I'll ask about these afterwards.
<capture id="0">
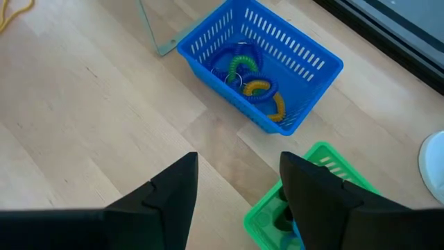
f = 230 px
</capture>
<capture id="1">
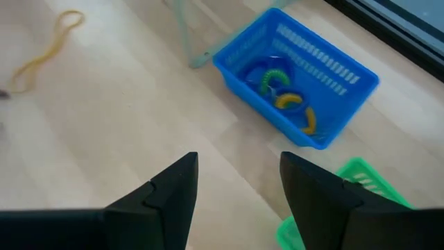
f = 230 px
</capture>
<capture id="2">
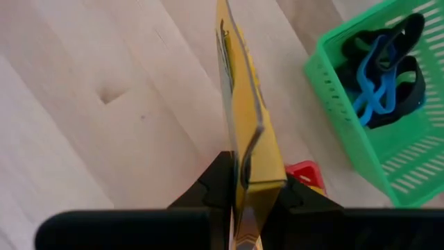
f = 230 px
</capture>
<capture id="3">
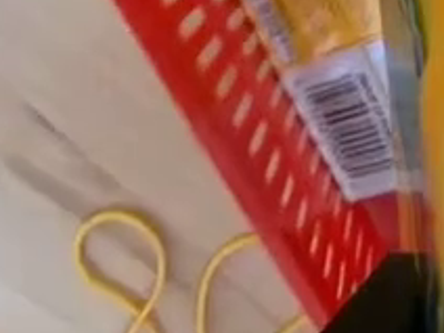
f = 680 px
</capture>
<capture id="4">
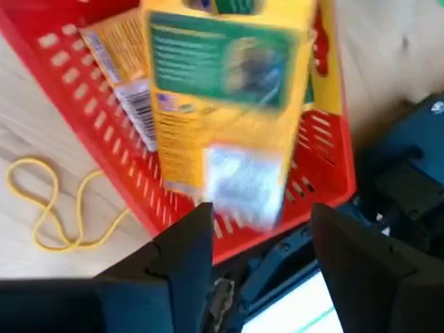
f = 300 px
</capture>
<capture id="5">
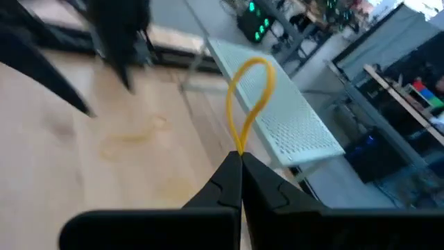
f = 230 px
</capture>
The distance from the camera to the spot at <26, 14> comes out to 15.3 inches.
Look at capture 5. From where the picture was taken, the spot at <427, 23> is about 132.2 inches away.
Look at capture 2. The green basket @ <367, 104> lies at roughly 7.5 inches from the camera.
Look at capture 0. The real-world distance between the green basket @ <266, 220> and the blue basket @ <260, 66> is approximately 7.4 inches.
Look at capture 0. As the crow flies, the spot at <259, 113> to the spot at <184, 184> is 6.3 inches.
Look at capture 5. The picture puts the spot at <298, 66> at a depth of 151.3 inches.
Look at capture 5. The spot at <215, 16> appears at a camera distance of 138.5 inches.
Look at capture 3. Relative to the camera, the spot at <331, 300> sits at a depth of 6.0 inches.
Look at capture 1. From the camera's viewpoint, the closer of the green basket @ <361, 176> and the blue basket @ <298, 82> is the green basket.
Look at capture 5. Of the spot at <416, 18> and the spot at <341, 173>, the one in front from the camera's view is the spot at <341, 173>.
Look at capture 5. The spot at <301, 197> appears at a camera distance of 2.5 inches.
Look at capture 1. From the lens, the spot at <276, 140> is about 11.1 inches away.
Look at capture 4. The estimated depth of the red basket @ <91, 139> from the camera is 4.8 inches.
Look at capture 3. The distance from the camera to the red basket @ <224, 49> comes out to 5.8 inches.
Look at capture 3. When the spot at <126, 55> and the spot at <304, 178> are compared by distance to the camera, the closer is the spot at <304, 178>.
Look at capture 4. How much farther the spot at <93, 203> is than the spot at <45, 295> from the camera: 6.5 inches.
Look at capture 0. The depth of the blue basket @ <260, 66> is 11.7 inches.
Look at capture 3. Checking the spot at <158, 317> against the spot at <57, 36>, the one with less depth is the spot at <57, 36>.
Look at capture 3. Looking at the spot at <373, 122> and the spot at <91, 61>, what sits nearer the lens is the spot at <373, 122>.
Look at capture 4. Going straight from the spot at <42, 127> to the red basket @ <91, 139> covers 2.7 inches.
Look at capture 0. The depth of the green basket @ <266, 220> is 9.6 inches.
